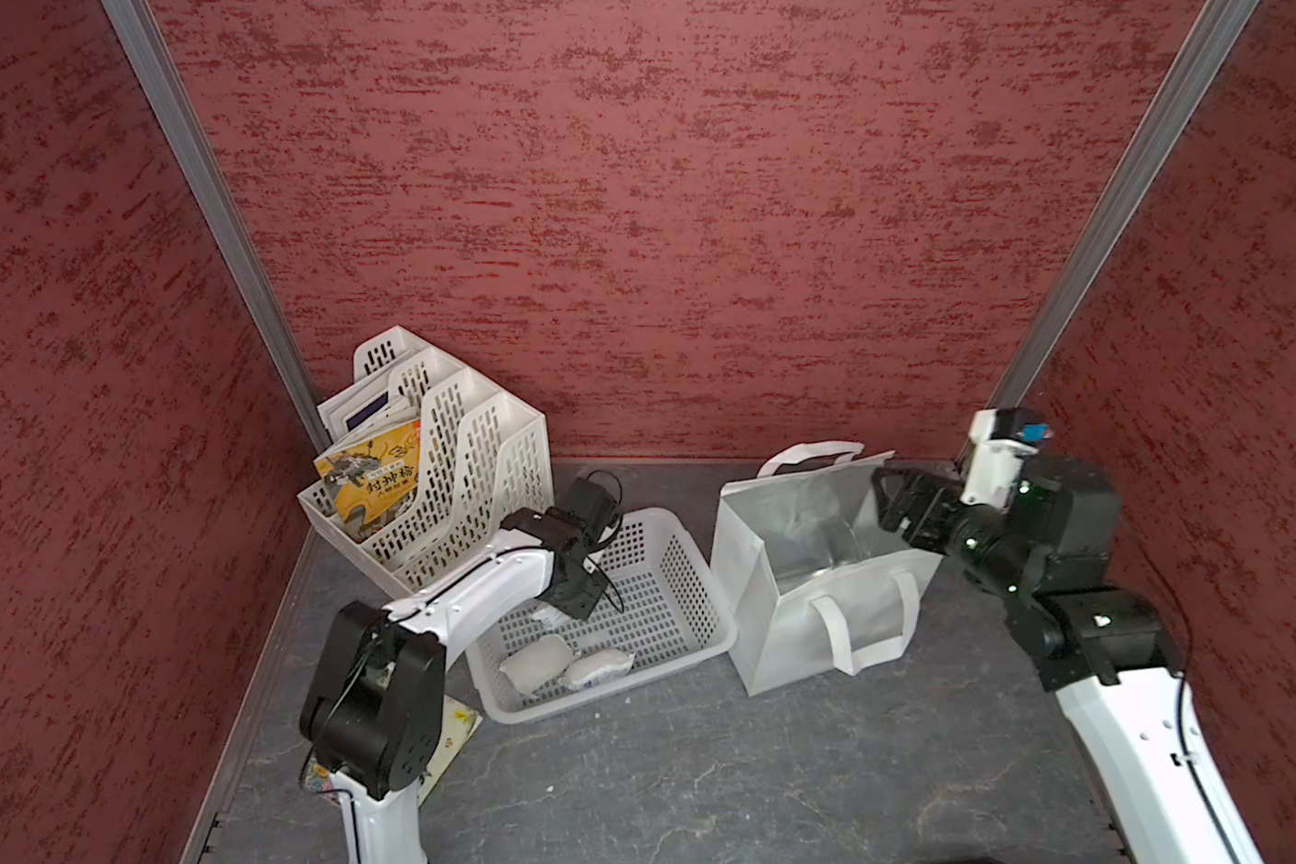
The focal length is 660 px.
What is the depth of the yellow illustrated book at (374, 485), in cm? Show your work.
Endpoints: (328, 504), (420, 466)
Physical size ~ 14.2 cm
Size in the image = sqrt((420 - 328)**2 + (504 - 466)**2) = 100 px
Depth = focal length * physical size / size in the image = 660 * 14.2 / 100 = 93.7 cm
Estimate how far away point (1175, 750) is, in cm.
42.4
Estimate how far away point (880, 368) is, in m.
1.11
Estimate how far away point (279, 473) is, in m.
1.08
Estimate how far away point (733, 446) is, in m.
1.26
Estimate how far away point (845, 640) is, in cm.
76.1
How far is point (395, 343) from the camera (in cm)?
104.6
